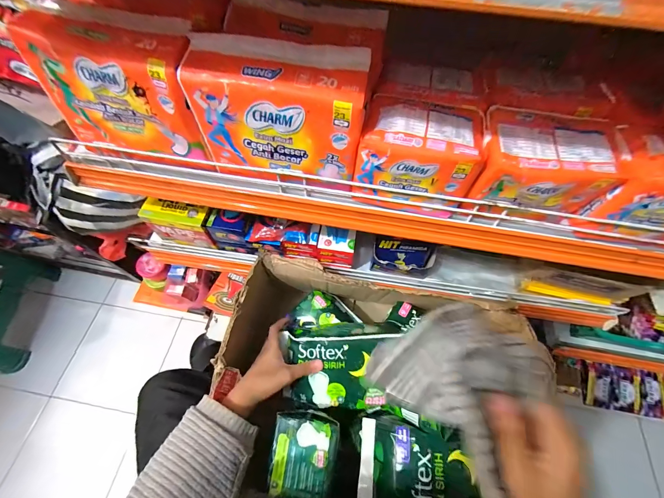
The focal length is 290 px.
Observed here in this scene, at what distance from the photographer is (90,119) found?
351 mm

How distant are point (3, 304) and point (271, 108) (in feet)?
4.204

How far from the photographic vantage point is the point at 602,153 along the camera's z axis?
279mm

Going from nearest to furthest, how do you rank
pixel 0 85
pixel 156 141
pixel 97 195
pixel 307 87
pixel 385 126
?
1. pixel 307 87
2. pixel 385 126
3. pixel 156 141
4. pixel 0 85
5. pixel 97 195

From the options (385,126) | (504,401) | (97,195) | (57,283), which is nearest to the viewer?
(504,401)

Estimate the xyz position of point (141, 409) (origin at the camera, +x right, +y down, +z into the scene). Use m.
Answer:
(-0.356, 0.301, 0.543)

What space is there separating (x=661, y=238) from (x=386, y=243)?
1.069 ft

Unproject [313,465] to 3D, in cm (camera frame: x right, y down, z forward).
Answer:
(-2.4, 27.1, 36.4)

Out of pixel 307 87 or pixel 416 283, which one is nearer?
pixel 307 87

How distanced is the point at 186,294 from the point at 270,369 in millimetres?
605

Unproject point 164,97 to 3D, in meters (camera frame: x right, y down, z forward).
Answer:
(-0.172, -0.156, 0.299)

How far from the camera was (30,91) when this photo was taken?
419mm

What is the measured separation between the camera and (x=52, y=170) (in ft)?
1.717

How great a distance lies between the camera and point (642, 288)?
0.431 meters

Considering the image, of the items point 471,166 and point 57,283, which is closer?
point 471,166

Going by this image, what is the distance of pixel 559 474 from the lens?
7.87 inches

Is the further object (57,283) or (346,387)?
(57,283)

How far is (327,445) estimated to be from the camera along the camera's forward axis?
374 mm

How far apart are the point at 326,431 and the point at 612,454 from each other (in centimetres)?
105.8

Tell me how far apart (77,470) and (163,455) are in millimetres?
1040

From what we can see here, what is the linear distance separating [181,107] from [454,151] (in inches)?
11.10

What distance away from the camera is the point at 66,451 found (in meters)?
0.937

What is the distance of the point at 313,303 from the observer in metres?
0.540
